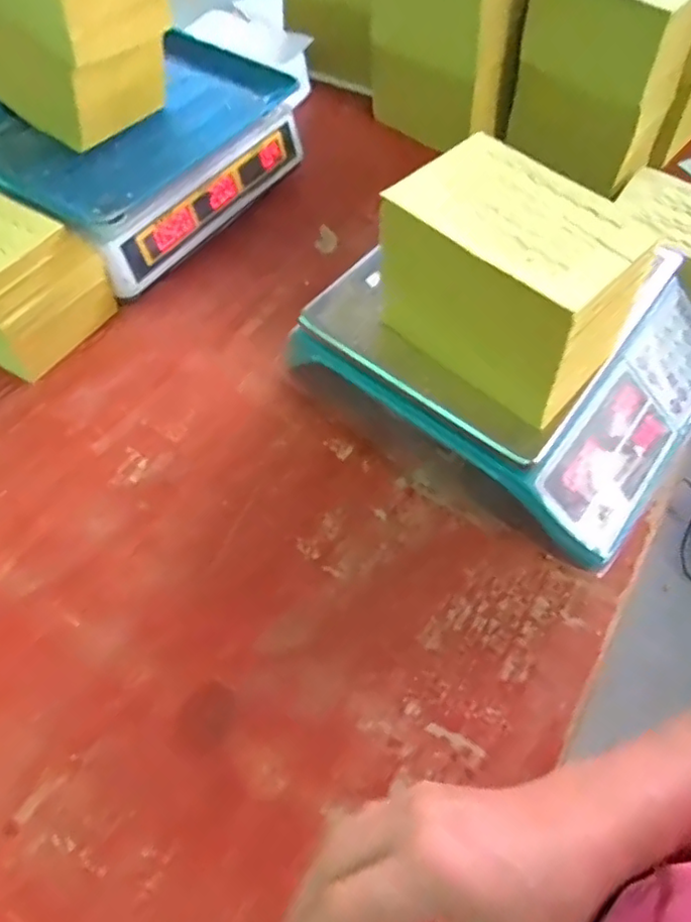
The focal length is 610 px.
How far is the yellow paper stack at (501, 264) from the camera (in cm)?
46.0
